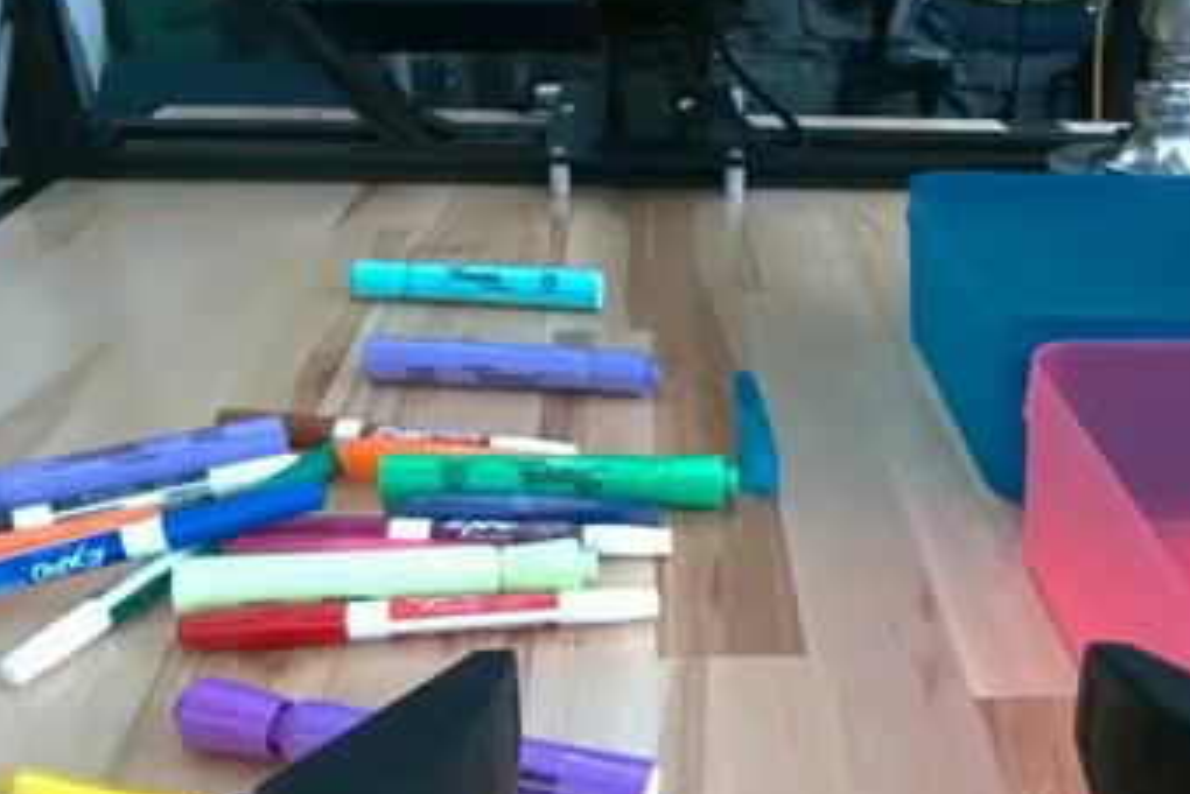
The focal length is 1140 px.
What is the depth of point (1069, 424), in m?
0.315
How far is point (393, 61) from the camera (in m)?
1.026
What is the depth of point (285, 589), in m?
0.331
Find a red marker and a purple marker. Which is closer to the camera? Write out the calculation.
Red marker: pixel (330, 620), depth ≈ 32.2 cm
Purple marker: pixel (463, 362), depth ≈ 46.1 cm
Compare the depths: 32.2 < 46.1
Closer to the camera: red marker
